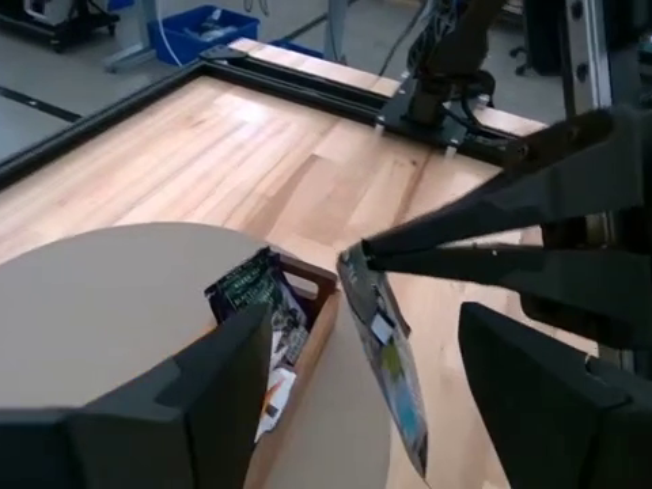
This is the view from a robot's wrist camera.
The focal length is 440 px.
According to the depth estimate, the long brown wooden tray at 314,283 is 0.348 meters from the camera.
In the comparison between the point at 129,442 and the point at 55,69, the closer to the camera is the point at 129,442.
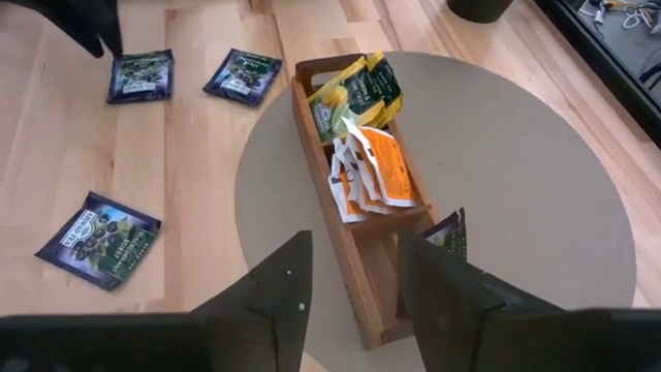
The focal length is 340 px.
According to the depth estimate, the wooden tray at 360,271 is 0.233 meters from the camera.
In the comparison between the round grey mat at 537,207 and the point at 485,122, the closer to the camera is the round grey mat at 537,207.
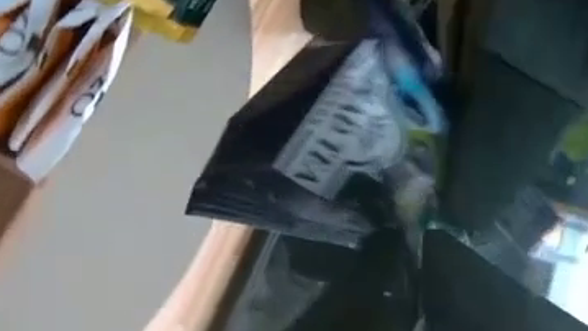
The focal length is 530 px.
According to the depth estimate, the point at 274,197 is 0.108 meters from the camera.
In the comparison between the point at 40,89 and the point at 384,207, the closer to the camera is the point at 384,207.
